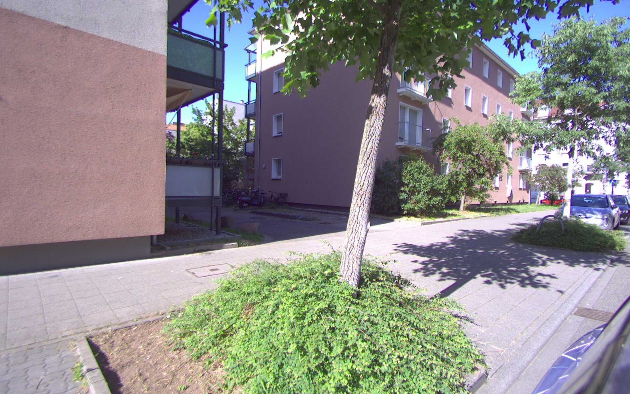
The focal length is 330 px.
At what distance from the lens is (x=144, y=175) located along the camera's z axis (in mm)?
5923

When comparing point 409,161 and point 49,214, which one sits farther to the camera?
point 409,161

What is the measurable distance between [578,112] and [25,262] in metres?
13.9

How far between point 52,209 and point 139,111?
6.76ft

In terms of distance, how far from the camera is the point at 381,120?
2900mm

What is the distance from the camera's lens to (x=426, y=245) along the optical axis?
333 inches

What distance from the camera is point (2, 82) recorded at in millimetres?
4646

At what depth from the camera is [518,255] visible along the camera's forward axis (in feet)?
24.8

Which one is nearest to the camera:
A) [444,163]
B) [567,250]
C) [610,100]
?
[567,250]

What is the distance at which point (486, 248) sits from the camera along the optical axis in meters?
8.28

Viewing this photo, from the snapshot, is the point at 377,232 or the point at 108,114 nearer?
the point at 108,114

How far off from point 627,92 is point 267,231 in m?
10.8

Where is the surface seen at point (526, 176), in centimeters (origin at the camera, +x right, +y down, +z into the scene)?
(2023, -156, 3060)

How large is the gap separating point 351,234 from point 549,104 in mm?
7131

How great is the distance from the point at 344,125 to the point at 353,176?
2.67 meters

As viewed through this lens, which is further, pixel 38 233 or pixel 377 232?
pixel 377 232

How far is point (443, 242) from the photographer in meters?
8.96

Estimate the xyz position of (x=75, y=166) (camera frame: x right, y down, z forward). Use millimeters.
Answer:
(-3784, -405, 5237)

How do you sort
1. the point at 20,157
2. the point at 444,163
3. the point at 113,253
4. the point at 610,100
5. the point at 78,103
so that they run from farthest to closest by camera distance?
the point at 444,163, the point at 610,100, the point at 113,253, the point at 78,103, the point at 20,157

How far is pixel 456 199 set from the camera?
18922 mm

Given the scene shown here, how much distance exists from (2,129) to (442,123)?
21.1 metres

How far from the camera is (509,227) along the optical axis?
1274 cm

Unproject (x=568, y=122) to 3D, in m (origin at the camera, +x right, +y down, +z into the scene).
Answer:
(8.53, -2.25, 10.76)
